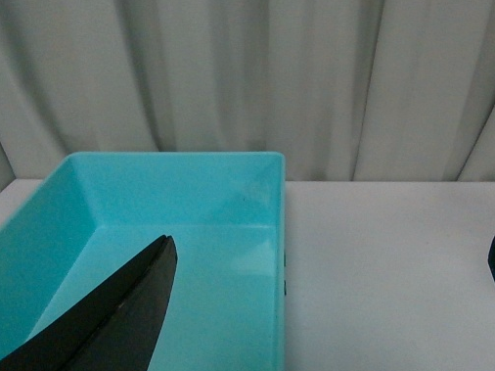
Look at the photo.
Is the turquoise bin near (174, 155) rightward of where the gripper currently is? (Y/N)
N
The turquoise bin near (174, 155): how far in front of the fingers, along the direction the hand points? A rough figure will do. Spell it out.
thirty centimetres
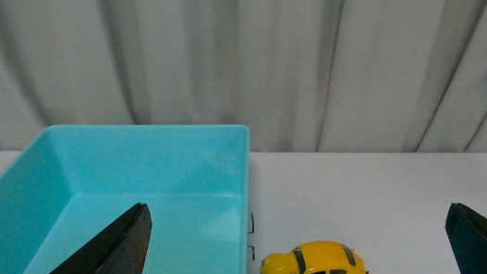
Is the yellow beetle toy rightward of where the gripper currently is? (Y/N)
Y
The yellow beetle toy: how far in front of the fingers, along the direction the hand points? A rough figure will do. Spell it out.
fifteen centimetres
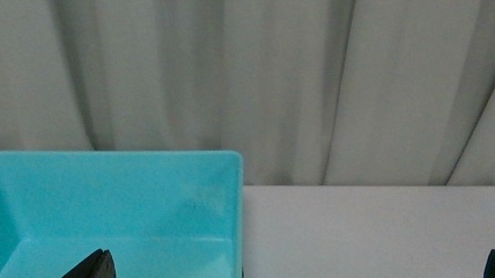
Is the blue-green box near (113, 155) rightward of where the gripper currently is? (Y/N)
N
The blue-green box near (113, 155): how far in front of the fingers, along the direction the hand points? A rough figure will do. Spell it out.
thirty centimetres
